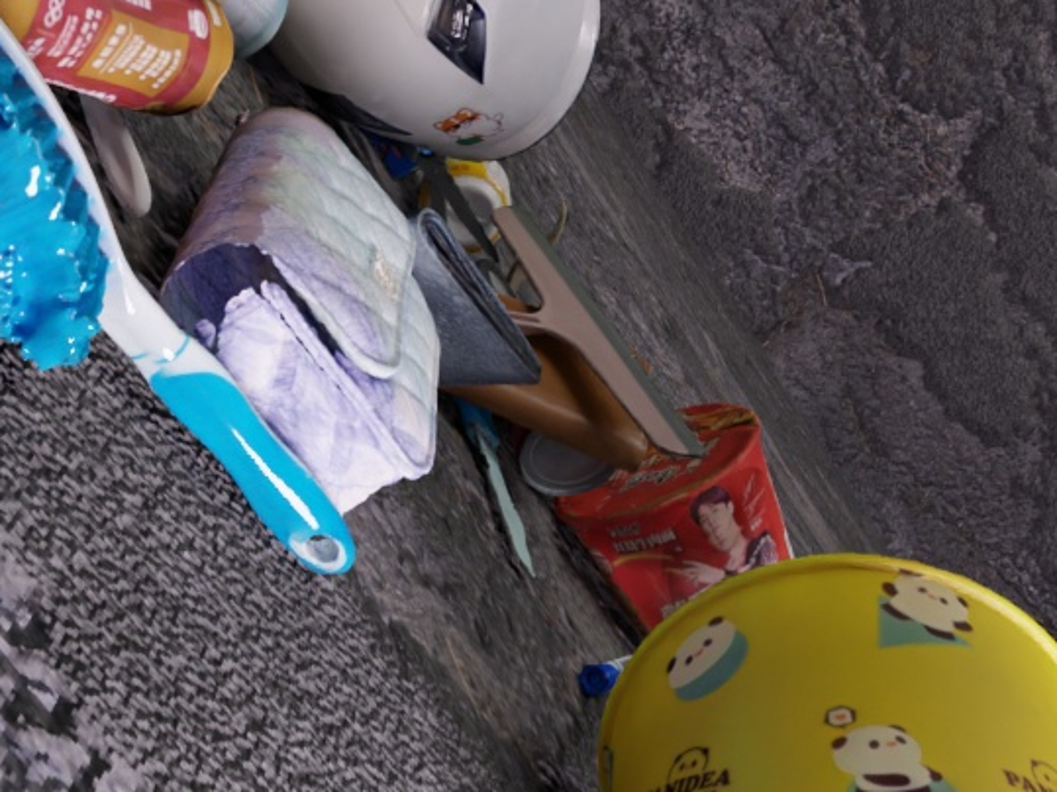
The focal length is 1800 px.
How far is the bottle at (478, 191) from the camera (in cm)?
124.0
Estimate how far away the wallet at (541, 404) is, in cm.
105.3
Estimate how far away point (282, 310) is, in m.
0.729
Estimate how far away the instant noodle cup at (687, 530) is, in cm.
111.8
